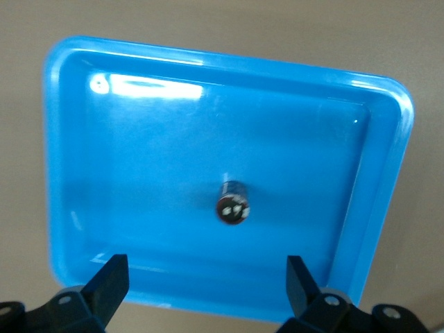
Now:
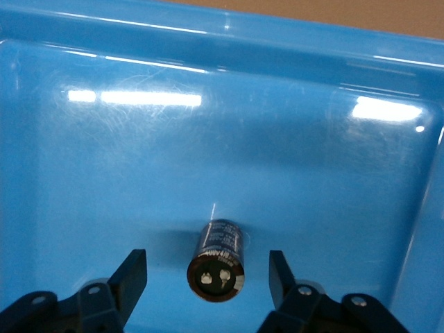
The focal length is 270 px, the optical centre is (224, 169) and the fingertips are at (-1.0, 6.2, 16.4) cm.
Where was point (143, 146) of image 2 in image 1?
[182, 134]
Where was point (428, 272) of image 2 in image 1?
[361, 211]
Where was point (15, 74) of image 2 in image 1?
[98, 89]
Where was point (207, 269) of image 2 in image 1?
[227, 205]
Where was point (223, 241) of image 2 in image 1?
[235, 190]
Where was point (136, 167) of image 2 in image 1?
[177, 148]
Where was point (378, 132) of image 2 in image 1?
[330, 124]
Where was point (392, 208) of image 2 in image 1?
[340, 171]
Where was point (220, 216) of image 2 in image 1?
[231, 179]
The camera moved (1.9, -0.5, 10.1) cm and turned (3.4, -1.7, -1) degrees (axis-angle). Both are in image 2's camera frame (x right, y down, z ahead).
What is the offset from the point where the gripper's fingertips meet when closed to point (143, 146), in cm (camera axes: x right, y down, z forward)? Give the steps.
In image 1: (182, 134)
Lens distortion: small
With the camera's turn undone = (182, 134) rotated by (-3.4, 1.7, 1) degrees = (191, 150)
Parallax in x = 191 - 143 = 48 px
Pixels from centre = 191 - 224 = -33 px
Depth = (focal length * move right - pixels from centre * move ahead) / parallax = (270 * 1.9 - (-33) * 10.1) / 48 = (513 - (-333.3)) / 48 = 846.3 / 48 = 17.6 cm
Right of the camera = (x - centre x) * depth / focal length = (143 - 224) * 17.6 / 270 = -5.3 cm
Down from the camera = (y - centre y) * depth / focal length = (146 - 169) * 17.6 / 270 = -1.5 cm
From the fingertips = (right, down, depth) - fingertips = (-5.3, -1.5, 17.6) - (-1.0, 6.2, 16.4) = (-4.3, -7.7, 1.2) cm
Would closing now pinch that exact spot? no
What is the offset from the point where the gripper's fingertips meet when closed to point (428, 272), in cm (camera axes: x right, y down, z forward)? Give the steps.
In image 1: (361, 211)
Lens distortion: small
With the camera's turn undone = (361, 211) rotated by (-3.4, 1.7, 1) degrees = (372, 231)
Parallax in x = 372 - 428 = -56 px
Pixels from centre = 372 - 224 = 148 px
Depth = (focal length * move right - pixels from centre * move ahead) / parallax = (270 * 1.9 - 148 * 10.1) / (-56) = (513 - 1494.8) / (-56) = -981.8 / (-56) = 17.5 cm
Right of the camera ≈ 13.4 cm
Down from the camera ≈ 6.7 cm
From the fingertips = (right, down, depth) - fingertips = (13.4, 6.7, 17.5) - (-1.0, 6.2, 16.4) = (14.4, 0.5, 1.1) cm
Would closing now pinch that exact spot? no
